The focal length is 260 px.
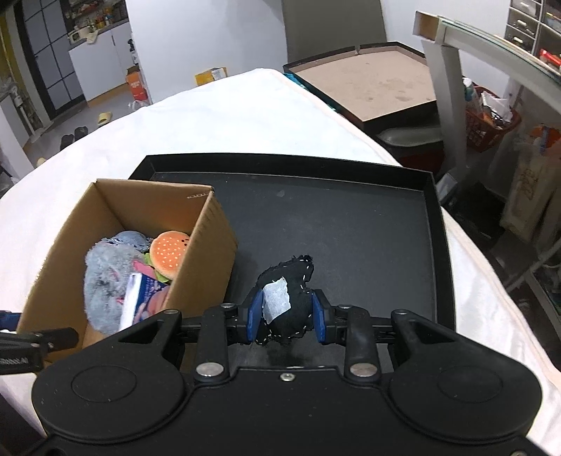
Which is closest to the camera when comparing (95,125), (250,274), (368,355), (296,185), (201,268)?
(368,355)

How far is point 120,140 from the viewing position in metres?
0.460

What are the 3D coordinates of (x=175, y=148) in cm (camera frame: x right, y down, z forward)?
(-18.9, -14.4, 40.8)

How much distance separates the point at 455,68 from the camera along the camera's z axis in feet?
0.804

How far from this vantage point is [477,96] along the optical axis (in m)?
0.339

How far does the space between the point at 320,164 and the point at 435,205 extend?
0.143 metres

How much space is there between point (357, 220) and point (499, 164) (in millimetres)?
599

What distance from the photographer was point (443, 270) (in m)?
0.220

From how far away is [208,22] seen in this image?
3.387 ft

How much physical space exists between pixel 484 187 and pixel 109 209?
79.0cm

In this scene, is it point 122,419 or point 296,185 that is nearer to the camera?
point 122,419

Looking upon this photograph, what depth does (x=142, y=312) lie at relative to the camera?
158 millimetres

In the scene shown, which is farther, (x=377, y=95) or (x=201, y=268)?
(x=377, y=95)

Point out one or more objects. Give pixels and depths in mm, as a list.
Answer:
- cardboard box (210, 246): 189 mm
- black tray (351, 225): 278 mm
- small black plush toy (286, 298): 133 mm

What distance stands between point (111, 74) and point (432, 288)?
2.824 metres

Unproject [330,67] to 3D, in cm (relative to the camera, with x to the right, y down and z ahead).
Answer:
(11.6, -41.9, 56.7)

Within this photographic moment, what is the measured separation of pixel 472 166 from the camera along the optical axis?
0.498 m

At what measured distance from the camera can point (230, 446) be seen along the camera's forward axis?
37 millimetres
